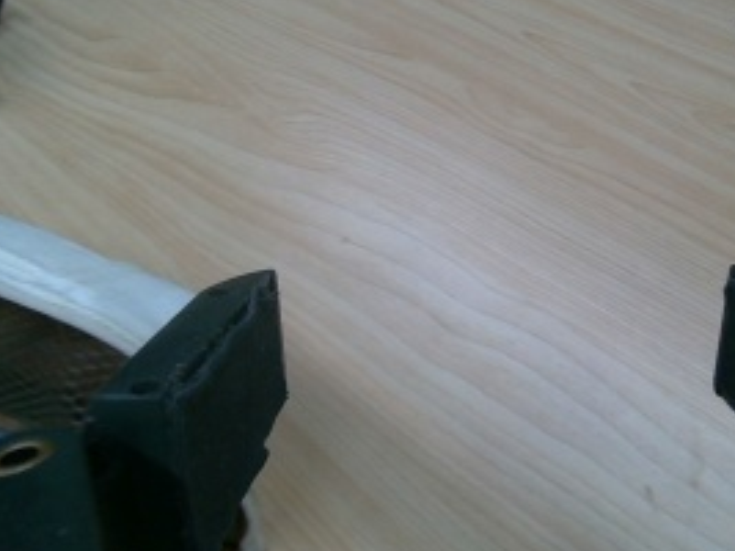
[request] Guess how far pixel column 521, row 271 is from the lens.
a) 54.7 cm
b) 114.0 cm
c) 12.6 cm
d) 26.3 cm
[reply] d
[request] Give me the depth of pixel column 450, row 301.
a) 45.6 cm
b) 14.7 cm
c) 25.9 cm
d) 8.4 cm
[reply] c
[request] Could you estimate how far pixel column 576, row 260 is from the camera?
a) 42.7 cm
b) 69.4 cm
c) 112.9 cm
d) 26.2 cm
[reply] d
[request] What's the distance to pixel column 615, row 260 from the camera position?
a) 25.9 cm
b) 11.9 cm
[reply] a
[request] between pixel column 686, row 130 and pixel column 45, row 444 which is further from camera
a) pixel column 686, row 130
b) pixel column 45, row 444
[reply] a
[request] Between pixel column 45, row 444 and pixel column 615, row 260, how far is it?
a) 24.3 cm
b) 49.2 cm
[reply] a
